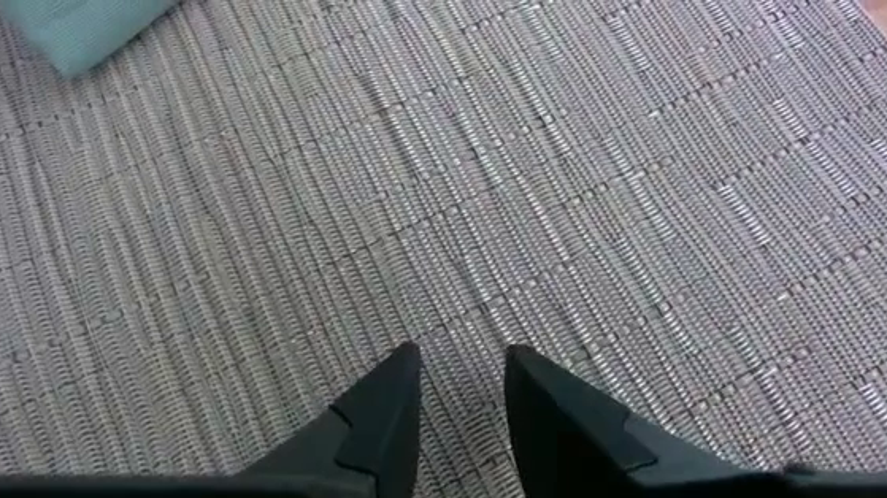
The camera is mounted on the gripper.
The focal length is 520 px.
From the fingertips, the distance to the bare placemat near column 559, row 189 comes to 5 cm.
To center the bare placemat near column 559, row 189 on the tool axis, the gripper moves 2 cm to the right and 3 cm up.
